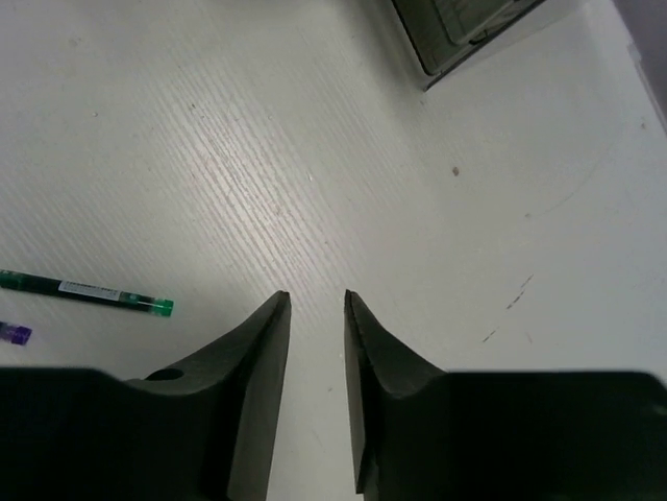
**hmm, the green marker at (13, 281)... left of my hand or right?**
Left

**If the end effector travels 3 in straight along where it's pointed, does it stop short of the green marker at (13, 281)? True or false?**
False

